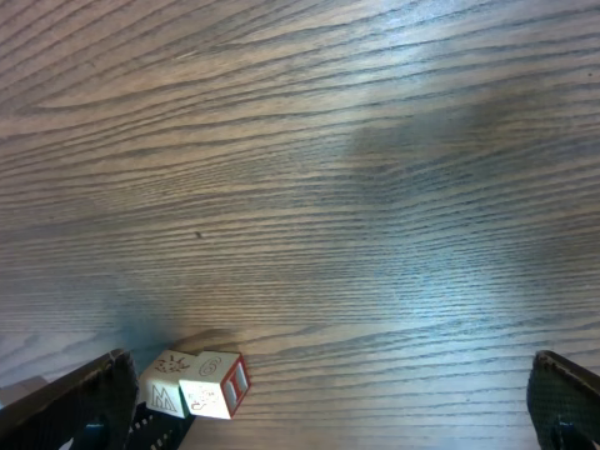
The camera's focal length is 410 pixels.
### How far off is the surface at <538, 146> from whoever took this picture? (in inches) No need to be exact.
approx. 7 inches

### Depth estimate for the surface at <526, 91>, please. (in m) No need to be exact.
approx. 0.16 meters

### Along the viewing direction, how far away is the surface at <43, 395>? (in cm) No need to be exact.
approx. 7 centimeters

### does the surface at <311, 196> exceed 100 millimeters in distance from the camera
yes

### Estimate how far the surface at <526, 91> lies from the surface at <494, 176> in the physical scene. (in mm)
approx. 38 millimeters

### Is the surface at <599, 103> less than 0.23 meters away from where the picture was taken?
yes

